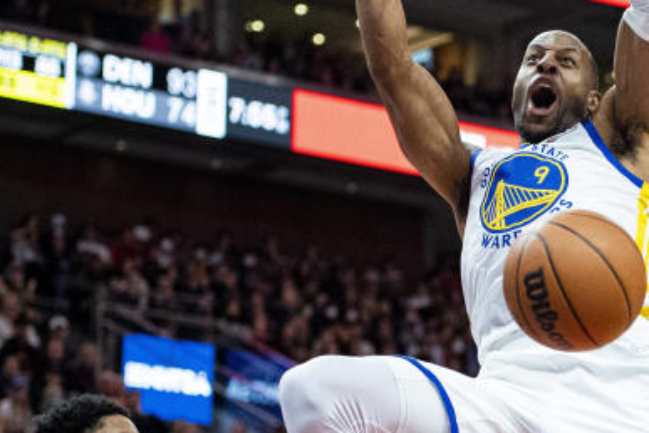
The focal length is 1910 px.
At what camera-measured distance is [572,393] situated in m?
5.83

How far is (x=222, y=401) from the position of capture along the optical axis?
2051 cm

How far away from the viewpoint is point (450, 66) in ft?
98.8

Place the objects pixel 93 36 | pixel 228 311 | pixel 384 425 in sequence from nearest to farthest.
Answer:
pixel 384 425, pixel 228 311, pixel 93 36

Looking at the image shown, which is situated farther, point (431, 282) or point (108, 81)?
point (431, 282)

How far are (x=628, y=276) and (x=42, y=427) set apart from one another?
70.7 inches

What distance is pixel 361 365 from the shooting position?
5694 millimetres

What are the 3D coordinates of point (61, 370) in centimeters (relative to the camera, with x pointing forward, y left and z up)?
(1762, 238, -140)

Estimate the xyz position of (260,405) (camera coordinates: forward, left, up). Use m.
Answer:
(20.53, 0.68, -2.02)

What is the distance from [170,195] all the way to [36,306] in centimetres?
800

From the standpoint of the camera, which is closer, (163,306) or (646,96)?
(646,96)

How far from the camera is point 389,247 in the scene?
97.7 feet

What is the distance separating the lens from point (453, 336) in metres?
23.3

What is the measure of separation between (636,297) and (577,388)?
0.59 metres

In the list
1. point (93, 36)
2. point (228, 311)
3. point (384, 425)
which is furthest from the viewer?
point (93, 36)

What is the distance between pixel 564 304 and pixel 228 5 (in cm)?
2308

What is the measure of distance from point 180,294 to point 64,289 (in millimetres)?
1474

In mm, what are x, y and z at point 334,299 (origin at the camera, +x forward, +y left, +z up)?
(23223, -122, -1006)

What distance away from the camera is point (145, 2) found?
93.1 feet

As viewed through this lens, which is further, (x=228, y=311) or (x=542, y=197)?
(x=228, y=311)

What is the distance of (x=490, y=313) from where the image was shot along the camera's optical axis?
607cm

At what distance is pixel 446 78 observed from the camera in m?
28.7

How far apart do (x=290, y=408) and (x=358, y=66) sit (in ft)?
73.2
